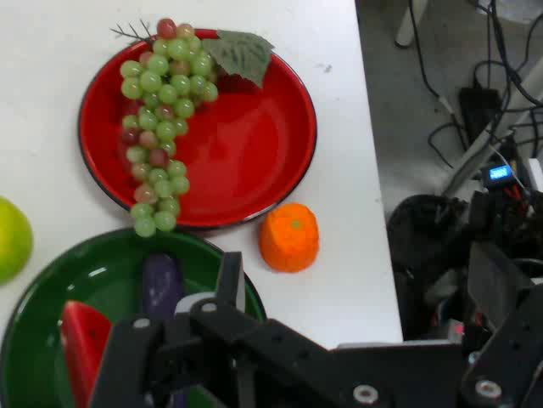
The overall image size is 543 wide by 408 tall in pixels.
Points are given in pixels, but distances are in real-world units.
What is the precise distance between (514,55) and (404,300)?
2.663 ft

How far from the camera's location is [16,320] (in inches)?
16.94

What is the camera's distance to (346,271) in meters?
0.508

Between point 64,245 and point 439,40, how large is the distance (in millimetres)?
1161

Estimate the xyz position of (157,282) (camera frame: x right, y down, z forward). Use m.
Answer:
(-0.101, 0.070, 0.451)

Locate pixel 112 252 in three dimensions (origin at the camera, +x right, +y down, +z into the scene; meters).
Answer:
(-0.147, 0.046, 0.476)

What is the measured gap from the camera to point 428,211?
973 millimetres

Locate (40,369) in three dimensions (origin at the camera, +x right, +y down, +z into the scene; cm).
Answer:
(-19.5, 14.0, 43.6)

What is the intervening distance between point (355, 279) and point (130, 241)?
21.8cm

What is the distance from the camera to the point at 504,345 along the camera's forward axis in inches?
4.25

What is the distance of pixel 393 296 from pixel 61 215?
332mm

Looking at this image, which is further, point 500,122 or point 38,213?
point 500,122

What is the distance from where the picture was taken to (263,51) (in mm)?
539

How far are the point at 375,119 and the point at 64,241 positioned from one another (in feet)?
2.974

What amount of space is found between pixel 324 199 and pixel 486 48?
1040 millimetres

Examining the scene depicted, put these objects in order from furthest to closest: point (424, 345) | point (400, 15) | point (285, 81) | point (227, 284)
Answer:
point (400, 15)
point (285, 81)
point (227, 284)
point (424, 345)

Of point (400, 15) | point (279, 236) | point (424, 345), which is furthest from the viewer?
point (400, 15)

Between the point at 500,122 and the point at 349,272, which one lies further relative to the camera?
the point at 500,122

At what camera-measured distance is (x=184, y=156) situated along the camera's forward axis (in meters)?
0.540

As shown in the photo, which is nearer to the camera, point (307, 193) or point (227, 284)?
point (227, 284)

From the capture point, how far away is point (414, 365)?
0.111 m

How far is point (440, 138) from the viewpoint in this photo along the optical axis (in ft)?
4.064

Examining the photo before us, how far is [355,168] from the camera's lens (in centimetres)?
55.6
